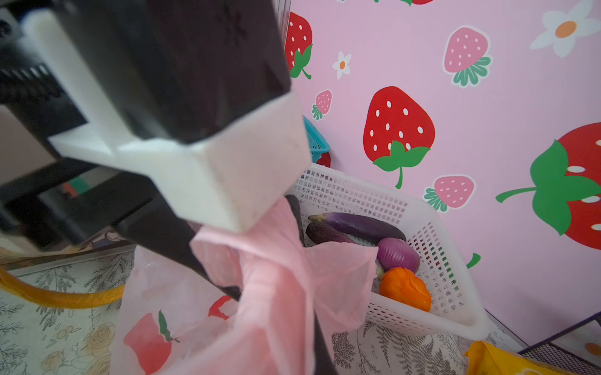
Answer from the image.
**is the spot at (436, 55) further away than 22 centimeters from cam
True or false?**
true

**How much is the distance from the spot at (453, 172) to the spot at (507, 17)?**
approx. 24.4 centimeters

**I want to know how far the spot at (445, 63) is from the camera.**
approx. 40.4 centimeters

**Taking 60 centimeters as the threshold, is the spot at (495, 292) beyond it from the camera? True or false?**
false

